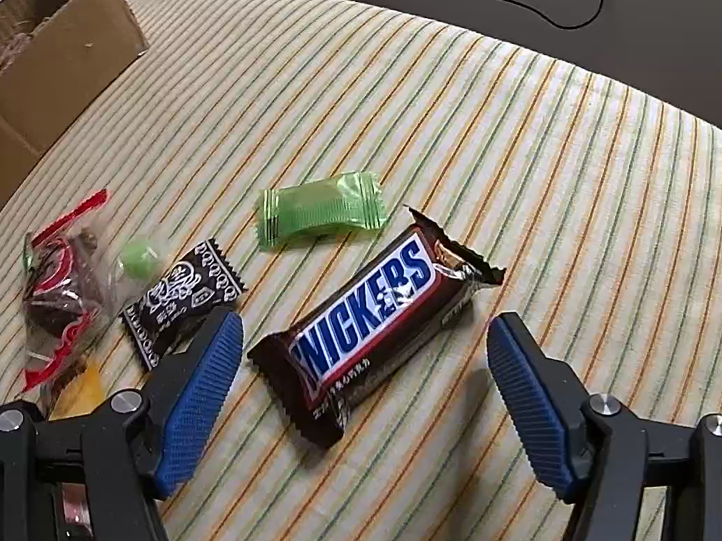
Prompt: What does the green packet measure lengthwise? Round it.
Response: 5 centimeters

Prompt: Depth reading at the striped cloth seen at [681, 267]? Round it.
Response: 12 centimeters

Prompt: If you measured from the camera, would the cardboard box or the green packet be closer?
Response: the green packet

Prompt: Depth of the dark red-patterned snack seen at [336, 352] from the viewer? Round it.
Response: 11 centimeters

